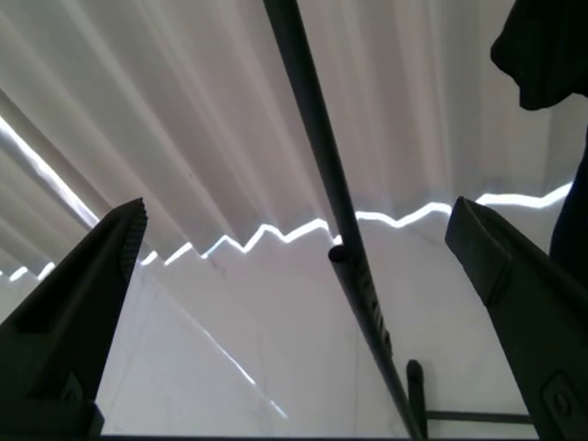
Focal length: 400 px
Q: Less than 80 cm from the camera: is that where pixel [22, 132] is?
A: No
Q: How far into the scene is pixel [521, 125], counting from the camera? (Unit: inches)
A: 41.8 in
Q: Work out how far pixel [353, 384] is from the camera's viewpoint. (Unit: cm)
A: 105.5 cm
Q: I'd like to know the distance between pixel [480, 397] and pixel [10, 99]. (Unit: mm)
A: 1474 mm
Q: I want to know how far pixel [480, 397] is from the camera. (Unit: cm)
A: 96.3 cm
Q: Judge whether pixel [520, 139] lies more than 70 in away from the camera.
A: No
